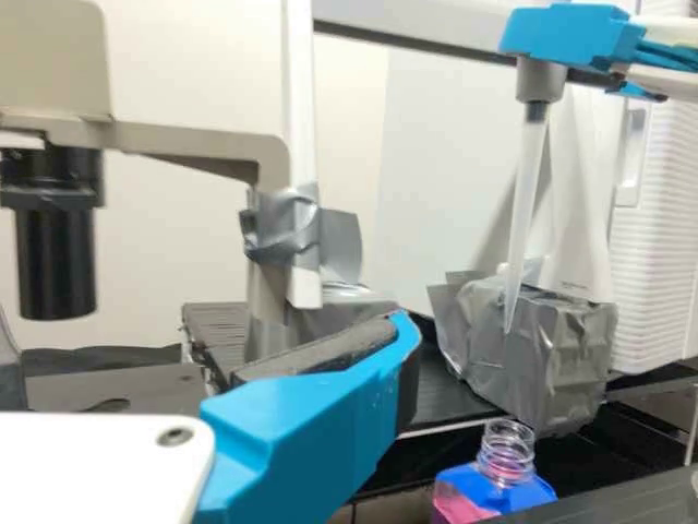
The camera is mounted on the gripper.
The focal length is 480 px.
I want to know how far the point at (653, 254) is from the open bottle at (496, 480). Reply in plain English. The real-world distance between the point at (653, 254) and the open bottle at (496, 480) is approximately 28.4 centimeters.
What depth does the camera see the open bottle at (496, 480) at? Reply in plain English. Judging by eye, the open bottle at (496, 480) is 35.4 centimeters from the camera.
I want the one farther from the camera, the point at (653, 254) or the point at (45, 316). Reply in plain English. Out of the point at (653, 254) and the point at (45, 316), the one further from the camera is the point at (653, 254).
